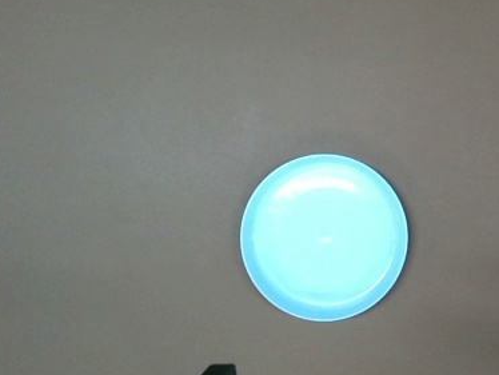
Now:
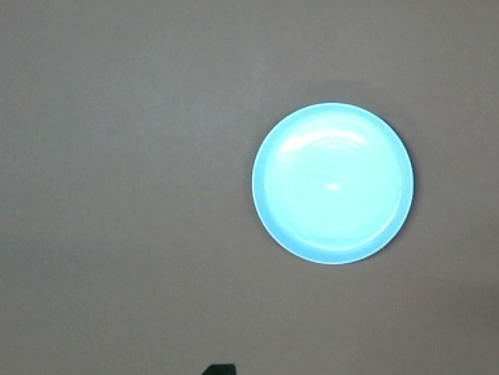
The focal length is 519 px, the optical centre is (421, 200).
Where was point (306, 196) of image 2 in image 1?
[296, 249]
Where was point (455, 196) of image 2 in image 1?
[451, 250]
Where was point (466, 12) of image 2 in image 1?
[462, 64]
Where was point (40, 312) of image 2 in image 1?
[10, 371]
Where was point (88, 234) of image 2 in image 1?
[67, 287]
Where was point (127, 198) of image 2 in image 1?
[110, 249]
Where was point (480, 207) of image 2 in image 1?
[477, 261]
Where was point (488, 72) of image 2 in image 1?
[485, 124]
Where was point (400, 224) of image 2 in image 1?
[394, 280]
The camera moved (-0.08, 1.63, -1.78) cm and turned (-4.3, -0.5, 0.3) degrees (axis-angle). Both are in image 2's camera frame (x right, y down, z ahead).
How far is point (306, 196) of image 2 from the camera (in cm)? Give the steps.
In image 1: (296, 249)
Lens distortion: small
Without the rotation = (296, 249) rotated by (4.3, 0.5, -0.3) degrees = (301, 210)
Shift in y = 210 - 196 = 14 px
Pixels from centre = 210 - 200 = 10 px
Depth = (focal length × move down - pixels from centre × move ahead) / shift = (519 × 1.63 - 10 × (-1.78)) / 14 = (845.97 - (-17.8)) / 14 = 863.77 / 14 = 61.7 cm
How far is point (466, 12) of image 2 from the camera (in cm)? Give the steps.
In image 1: (462, 64)
Lens distortion: small
Without the rotation = (462, 64) rotated by (4.3, 0.5, -0.3) degrees = (467, 21)
Shift in y = 21 - 12 = 9 px, too small to triangulate
Depth by eye ≈ 60.5 cm
